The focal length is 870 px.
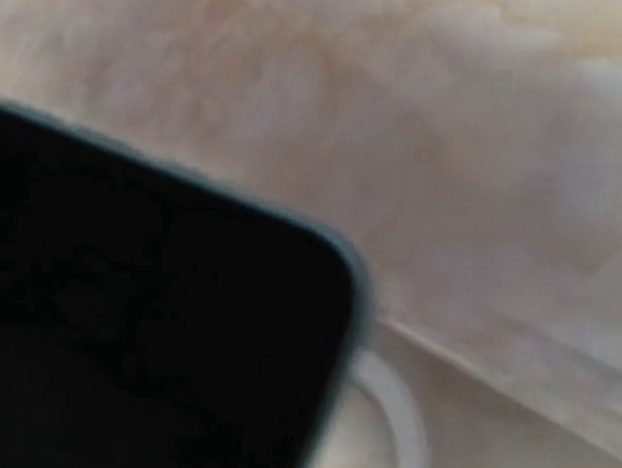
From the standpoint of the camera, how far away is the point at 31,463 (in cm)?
12.6

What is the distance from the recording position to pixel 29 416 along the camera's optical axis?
0.417 ft

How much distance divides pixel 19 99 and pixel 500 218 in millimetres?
178

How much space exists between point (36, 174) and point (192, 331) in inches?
1.39

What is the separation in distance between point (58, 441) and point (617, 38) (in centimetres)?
12.7

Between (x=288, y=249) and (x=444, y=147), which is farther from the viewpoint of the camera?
(x=444, y=147)

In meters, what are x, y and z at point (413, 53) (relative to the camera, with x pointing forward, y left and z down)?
(0.191, -0.023, -0.040)

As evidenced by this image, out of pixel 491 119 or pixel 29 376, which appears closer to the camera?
pixel 29 376

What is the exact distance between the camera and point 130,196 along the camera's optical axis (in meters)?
0.13

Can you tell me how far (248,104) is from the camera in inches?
8.46

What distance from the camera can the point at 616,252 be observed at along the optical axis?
0.498ft

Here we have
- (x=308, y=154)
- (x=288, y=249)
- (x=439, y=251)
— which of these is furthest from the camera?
(x=308, y=154)

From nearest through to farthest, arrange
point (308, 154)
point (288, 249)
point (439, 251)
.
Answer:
point (288, 249) → point (439, 251) → point (308, 154)

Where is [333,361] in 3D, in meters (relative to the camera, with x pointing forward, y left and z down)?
(0.119, -0.003, 0.018)

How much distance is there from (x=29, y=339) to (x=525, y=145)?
100 millimetres

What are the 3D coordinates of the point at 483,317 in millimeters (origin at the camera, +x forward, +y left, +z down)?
(162, -33, 16)

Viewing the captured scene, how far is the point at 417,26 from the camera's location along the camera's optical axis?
0.634 feet

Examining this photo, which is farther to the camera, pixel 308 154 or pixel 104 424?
pixel 308 154

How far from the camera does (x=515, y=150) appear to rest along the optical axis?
170 millimetres

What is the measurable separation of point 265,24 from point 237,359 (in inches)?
4.84

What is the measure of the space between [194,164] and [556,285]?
0.10 m

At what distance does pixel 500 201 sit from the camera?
16.8 centimetres

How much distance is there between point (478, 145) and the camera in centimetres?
17.5
